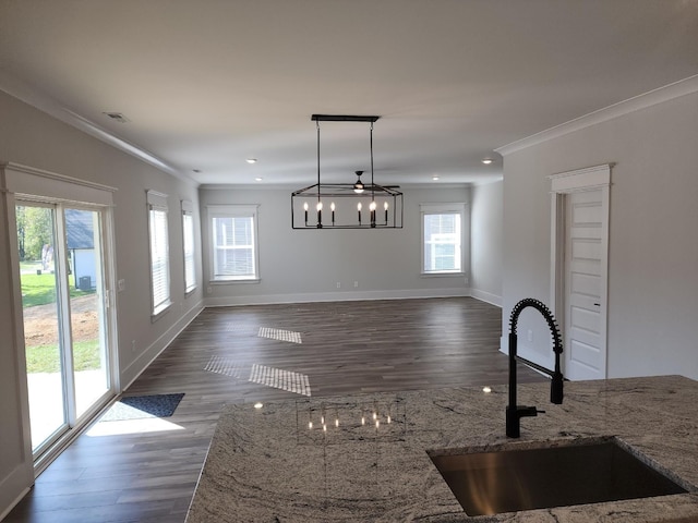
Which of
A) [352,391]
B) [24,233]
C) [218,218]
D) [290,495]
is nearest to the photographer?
[290,495]

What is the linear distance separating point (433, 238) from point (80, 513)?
28.5ft

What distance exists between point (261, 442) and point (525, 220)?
4631 millimetres

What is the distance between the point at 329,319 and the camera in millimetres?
7973

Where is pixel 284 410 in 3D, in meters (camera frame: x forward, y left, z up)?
(1.69, 0.25, -0.57)

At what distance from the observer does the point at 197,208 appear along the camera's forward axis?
363 inches

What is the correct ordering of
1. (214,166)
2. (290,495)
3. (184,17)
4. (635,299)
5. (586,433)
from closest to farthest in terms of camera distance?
(290,495) → (586,433) → (184,17) → (635,299) → (214,166)

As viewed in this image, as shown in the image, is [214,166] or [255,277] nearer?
[214,166]

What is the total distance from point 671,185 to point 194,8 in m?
3.36

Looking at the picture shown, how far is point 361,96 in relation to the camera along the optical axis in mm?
3225

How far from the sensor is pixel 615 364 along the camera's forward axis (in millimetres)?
3875

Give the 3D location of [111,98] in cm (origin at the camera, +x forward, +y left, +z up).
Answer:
(319, 170, 117)

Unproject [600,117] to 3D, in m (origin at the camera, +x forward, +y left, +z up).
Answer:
(3.89, -2.20, 1.26)

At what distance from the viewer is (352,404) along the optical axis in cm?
171

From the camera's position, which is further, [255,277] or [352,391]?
[255,277]

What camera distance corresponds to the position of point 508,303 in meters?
5.71

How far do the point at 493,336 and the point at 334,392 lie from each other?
3.17 m

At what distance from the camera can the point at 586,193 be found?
433 centimetres

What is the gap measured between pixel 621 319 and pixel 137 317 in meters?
4.96

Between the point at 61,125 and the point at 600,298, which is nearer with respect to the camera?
the point at 61,125

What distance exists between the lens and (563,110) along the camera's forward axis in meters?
3.76

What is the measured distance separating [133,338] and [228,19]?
13.2 feet

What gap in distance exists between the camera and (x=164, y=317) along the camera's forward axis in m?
6.33
